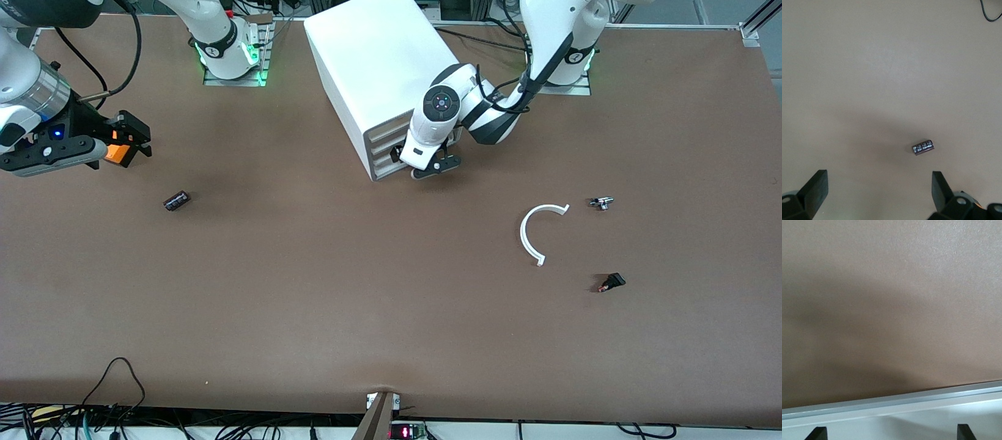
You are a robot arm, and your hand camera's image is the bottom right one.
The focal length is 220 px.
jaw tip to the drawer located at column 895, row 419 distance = 0.9 inches
